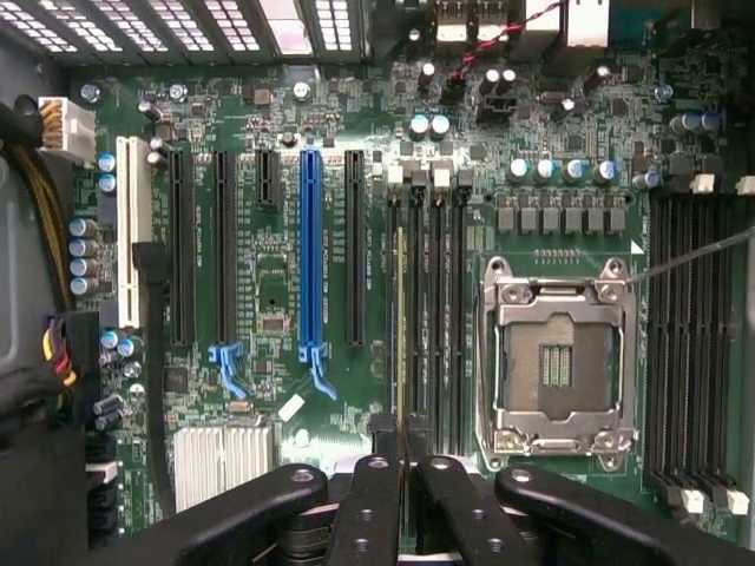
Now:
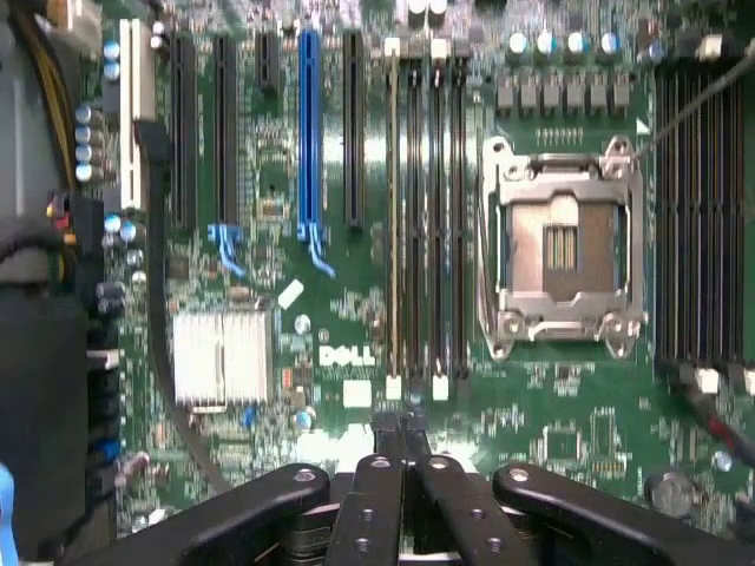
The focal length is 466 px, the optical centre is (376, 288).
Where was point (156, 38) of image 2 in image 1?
[153, 154]
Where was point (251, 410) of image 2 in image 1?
hidden
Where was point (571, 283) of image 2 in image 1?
[566, 400]
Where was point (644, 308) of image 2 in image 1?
[634, 423]
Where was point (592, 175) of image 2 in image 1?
[588, 298]
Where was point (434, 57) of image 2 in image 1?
[438, 185]
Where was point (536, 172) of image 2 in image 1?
[534, 294]
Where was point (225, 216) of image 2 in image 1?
[226, 336]
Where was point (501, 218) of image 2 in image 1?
[500, 338]
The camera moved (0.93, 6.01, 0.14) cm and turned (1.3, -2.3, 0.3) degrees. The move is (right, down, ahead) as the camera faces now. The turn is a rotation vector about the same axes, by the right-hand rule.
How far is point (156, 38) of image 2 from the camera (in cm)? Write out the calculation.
Match in image 1: (153, 154)
Lens distortion: small
Corrected for the turn = (153, 154) rotated by (-1.3, 2.3, -0.3) degrees = (176, 169)
Shift in y = 169 - 38 = 131 px
Pixels from centre = 169 - 288 = -119 px
Depth = (focal length × move down - pixels from centre × move ahead) / shift = (466 × 6.01 - (-119) × 0.14) / 131 = (2800.66 - (-16.66)) / 131 = 2817.32 / 131 = 21.5 cm
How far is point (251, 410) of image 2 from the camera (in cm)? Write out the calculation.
Match in image 1: hidden, so can't triangulate
Estimated depth ≈ 22.1 cm
